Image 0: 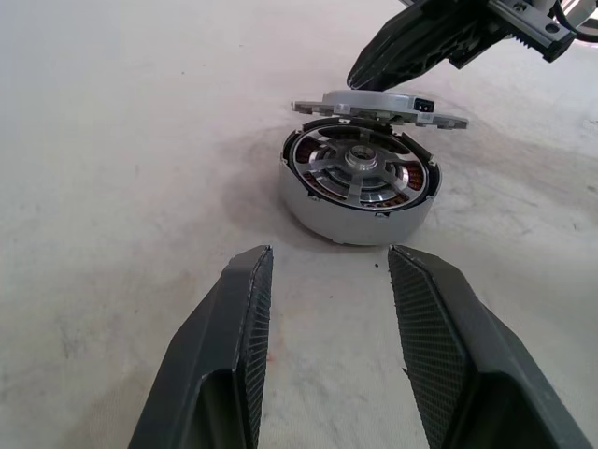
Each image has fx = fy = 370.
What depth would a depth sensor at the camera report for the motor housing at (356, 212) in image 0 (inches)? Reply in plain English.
That's 6.8 inches.
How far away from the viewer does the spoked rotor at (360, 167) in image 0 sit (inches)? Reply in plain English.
That's 7.5 inches.
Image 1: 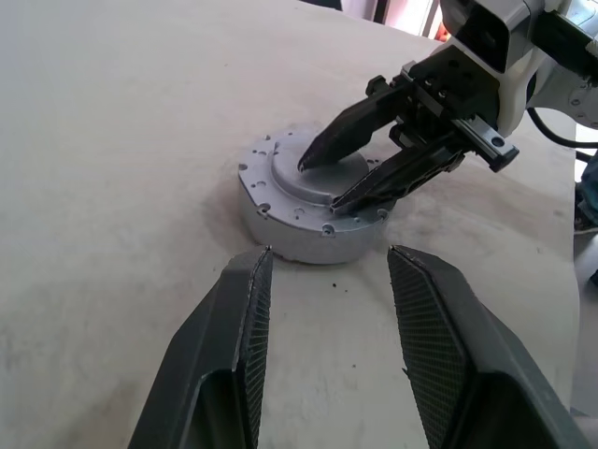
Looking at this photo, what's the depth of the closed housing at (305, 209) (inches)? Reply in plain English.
That's 7.5 inches.
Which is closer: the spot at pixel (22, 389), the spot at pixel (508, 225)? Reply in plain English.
The spot at pixel (22, 389), by the look of it.
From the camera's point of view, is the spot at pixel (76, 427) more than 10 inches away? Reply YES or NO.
NO
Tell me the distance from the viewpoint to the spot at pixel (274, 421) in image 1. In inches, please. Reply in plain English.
Looks like 5.4 inches.
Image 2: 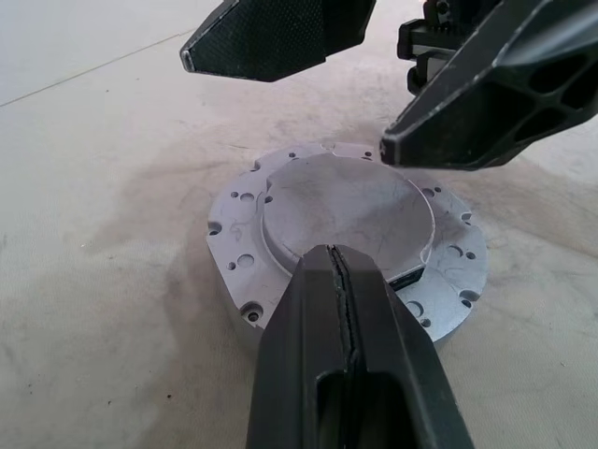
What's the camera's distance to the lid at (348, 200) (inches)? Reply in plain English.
I'd say 5.1 inches.
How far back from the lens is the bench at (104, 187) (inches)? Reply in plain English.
About 6.9 inches.
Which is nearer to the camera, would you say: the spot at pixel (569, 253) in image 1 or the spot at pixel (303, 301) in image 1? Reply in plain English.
The spot at pixel (303, 301) in image 1, I think.
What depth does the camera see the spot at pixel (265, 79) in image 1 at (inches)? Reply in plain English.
I'd say 14.7 inches.
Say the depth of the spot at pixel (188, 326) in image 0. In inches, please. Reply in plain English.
2.8 inches from the camera.
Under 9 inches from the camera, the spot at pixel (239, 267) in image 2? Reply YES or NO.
YES
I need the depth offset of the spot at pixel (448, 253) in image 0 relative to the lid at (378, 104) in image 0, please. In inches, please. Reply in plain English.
by 1.3 inches
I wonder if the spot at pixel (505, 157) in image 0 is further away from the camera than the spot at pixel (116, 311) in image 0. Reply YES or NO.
YES
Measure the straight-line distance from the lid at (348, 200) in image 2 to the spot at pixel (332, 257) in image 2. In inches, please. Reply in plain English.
roughly 1.8 inches
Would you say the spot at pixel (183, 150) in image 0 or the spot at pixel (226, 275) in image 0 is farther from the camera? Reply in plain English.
The spot at pixel (183, 150) in image 0, I'd say.
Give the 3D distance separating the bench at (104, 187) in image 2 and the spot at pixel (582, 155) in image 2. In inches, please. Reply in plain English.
10.8 inches or so.
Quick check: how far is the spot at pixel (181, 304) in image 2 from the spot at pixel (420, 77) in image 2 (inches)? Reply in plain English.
4.9 inches or so.
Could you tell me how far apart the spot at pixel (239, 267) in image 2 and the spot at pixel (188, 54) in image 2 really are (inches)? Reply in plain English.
Just about 2.6 inches.
